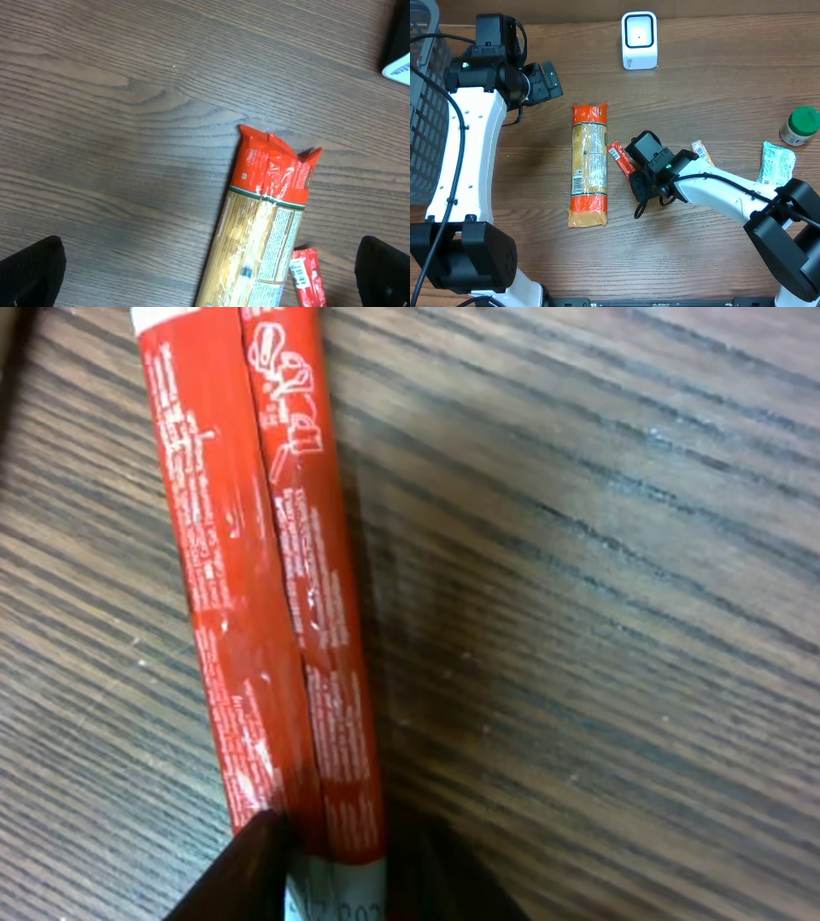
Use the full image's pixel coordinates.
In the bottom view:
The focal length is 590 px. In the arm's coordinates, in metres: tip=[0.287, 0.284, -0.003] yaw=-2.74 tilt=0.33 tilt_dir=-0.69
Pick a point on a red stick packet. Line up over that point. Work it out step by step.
Red stick packet: pixel (263, 577)
Where the gripper would land: (353, 843)
Error right in the picture ≈ -0.012 m
Error up in the picture ≈ 0.043 m
Picture right, in the arm's axes = (cos(yaw), sin(yaw)) = (cos(-2.74), sin(-2.74)) = (-0.920, -0.391)
Picture up, in the arm's axes = (-sin(yaw), cos(yaw)) = (0.391, -0.920)
Move = error right * picture right + error up * picture up = -0.012 * (-0.920, -0.391) + 0.043 * (0.391, -0.920) = (0.028, -0.035) m
Goal = tip + move = (0.287, 0.284) + (0.028, -0.035) = (0.315, 0.249) m
Distance to move = sqrt(0.028^2 + (-0.035)^2) = 0.045 m
Lined up before the move (within 0.02 m)? 0.045 >= 0.02, so no
